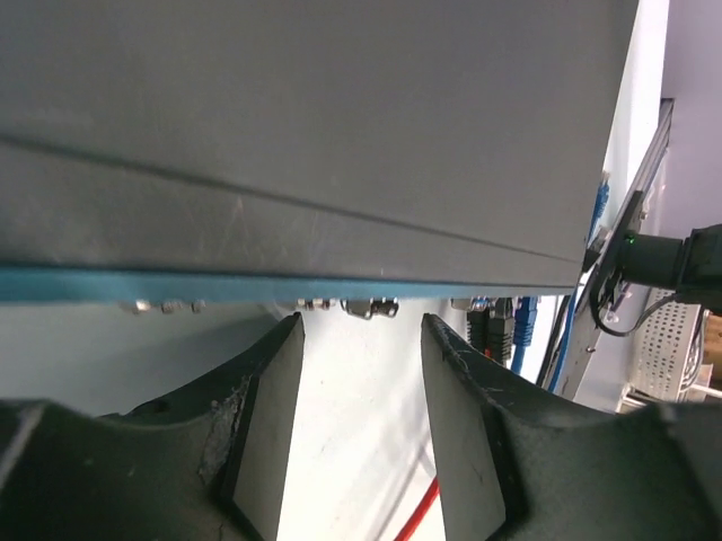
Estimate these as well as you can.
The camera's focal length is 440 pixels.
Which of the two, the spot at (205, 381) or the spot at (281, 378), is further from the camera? The spot at (281, 378)
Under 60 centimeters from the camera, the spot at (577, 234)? Yes
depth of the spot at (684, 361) ~79.7 centimeters
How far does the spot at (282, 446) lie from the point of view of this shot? ~11.6 centimeters
